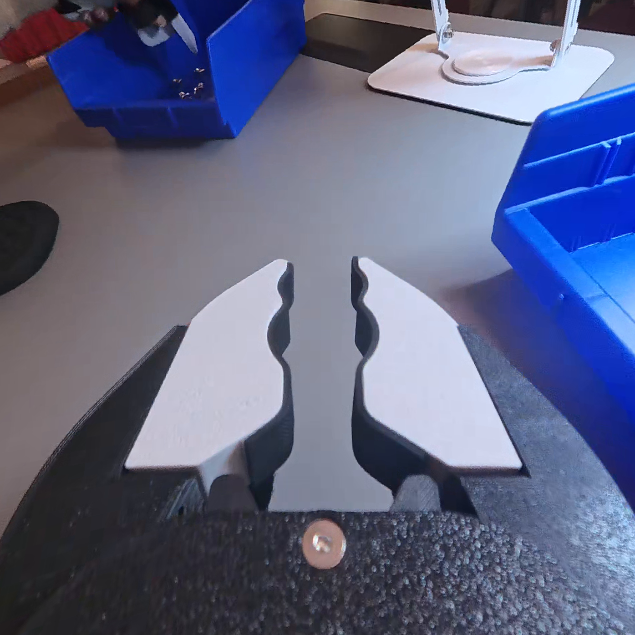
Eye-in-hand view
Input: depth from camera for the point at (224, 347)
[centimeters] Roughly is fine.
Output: Somewhere near 9cm.
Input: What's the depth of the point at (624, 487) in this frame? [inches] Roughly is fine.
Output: Looks like 7in.
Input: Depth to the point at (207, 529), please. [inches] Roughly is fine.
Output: 2in.
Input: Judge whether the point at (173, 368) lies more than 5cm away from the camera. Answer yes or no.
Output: yes
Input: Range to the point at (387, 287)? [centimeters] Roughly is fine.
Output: Estimated at 11cm.
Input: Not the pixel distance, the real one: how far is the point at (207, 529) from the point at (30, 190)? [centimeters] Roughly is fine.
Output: I'd say 53cm.
